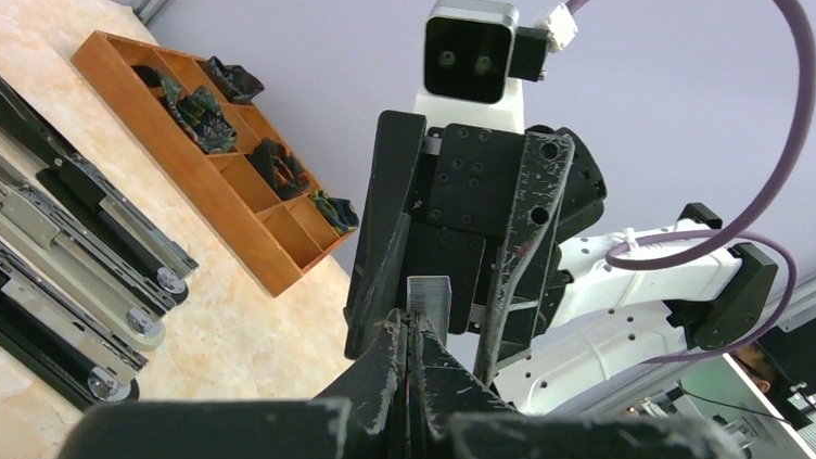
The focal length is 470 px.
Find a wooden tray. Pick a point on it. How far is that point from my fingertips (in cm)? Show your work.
Where the fingertips would meet: at (408, 319), depth: about 14.9 cm
Wooden tray: at (260, 236), depth: about 53.7 cm
Ahead = object depth - fingertip depth = 53.7 - 14.9 = 38.8 cm
Right of the fingertips: about -16.9 cm
Down from the fingertips: about -4.5 cm
Straight-line distance = sqrt(ahead^2 + right^2 + down^2) = sqrt(38.8^2 + (-16.9)^2 + (-4.5)^2) = 42.6 cm
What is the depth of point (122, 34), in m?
0.65
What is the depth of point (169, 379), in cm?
36.7
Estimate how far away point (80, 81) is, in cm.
50.5
